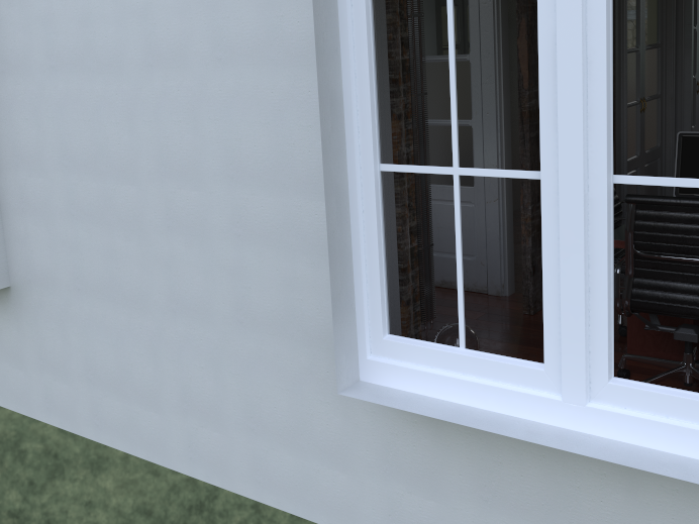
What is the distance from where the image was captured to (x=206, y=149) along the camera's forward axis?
339 centimetres

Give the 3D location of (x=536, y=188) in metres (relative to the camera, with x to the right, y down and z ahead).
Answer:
(1.15, -0.46, 5.58)

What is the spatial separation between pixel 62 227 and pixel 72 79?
71cm

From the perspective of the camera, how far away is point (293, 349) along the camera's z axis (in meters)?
3.37

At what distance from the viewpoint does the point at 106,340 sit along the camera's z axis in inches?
159

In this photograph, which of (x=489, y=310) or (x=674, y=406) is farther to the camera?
(x=489, y=310)

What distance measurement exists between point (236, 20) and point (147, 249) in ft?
3.60

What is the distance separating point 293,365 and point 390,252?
125 cm

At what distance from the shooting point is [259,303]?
135 inches

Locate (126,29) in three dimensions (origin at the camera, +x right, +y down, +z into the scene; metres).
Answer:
(-0.89, -0.93, 3.49)

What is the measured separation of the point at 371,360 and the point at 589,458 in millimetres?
725

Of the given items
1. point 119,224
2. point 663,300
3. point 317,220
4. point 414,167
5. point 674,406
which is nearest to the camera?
point 674,406

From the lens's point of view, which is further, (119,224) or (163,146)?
(119,224)

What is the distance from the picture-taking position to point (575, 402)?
259cm

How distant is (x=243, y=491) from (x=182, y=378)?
53cm

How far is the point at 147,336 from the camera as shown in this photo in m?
3.86

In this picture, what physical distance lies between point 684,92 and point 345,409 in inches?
218

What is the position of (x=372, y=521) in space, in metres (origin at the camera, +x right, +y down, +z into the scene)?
(0.08, 0.94, 3.34)

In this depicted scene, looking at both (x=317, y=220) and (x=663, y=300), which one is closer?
(x=317, y=220)

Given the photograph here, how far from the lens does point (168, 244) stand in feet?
12.0

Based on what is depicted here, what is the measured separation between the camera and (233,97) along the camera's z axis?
3243 millimetres

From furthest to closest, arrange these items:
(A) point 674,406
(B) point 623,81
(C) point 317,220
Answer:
(B) point 623,81, (C) point 317,220, (A) point 674,406

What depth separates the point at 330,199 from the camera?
9.18 ft
